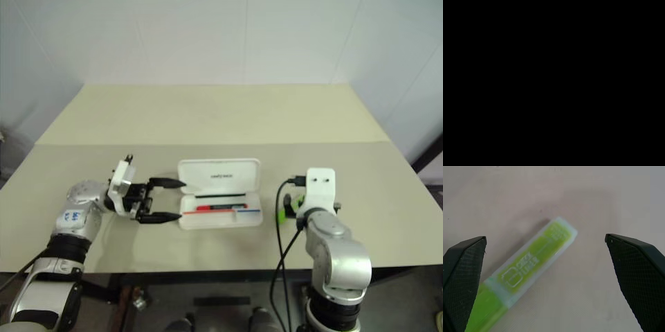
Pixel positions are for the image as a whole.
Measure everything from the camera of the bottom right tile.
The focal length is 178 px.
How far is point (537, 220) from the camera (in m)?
0.16
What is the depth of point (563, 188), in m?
0.18
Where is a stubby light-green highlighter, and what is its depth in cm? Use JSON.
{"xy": [529, 265], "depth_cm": 14.1}
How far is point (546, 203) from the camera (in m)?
0.17
